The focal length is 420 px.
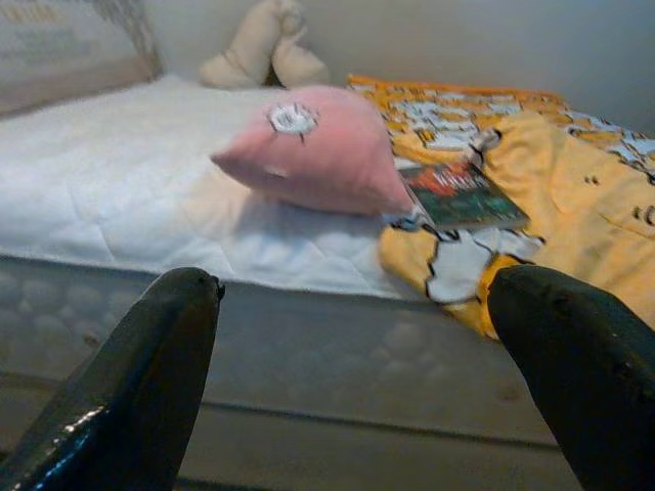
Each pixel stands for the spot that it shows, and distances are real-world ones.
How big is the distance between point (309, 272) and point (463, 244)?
20.1 cm

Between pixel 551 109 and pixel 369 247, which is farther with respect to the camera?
pixel 551 109

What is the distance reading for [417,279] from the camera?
1.687ft

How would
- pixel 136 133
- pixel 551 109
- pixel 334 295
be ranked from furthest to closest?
pixel 551 109 > pixel 136 133 > pixel 334 295

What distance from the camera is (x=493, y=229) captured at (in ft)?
1.815

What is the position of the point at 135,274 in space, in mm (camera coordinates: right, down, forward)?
(-261, 42, 566)

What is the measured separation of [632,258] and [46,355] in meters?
0.847

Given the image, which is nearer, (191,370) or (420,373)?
(191,370)

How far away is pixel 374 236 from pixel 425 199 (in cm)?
10.6

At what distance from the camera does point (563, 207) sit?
0.581 m

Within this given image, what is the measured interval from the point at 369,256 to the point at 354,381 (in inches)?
7.26

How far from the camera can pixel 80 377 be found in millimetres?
59

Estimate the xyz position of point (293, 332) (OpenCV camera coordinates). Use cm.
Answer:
(-4.5, 12.0, 56.0)

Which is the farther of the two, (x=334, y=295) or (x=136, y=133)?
(x=136, y=133)

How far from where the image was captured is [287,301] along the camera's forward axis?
0.532 m

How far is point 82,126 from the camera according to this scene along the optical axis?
2.999 feet

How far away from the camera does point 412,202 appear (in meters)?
0.598

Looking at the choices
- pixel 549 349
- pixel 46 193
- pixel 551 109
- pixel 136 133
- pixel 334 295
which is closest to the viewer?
pixel 549 349

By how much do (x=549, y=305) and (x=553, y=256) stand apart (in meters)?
0.480

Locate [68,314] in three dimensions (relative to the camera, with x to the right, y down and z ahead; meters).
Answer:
(-0.386, 0.106, 0.619)

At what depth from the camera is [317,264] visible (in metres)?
0.535

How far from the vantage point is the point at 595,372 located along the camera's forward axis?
0.218 ft
